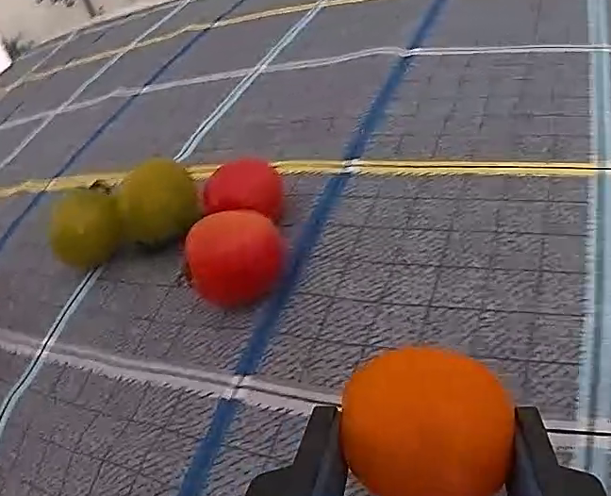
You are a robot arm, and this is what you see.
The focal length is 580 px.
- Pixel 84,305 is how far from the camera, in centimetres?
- approximately 23.5cm
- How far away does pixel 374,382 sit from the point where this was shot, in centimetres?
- approximately 11.1cm
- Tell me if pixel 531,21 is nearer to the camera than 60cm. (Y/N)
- Y
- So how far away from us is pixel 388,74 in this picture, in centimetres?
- approximately 29.9cm
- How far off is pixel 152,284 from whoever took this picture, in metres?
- approximately 0.229m
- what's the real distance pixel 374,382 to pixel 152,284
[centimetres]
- approximately 14.1cm
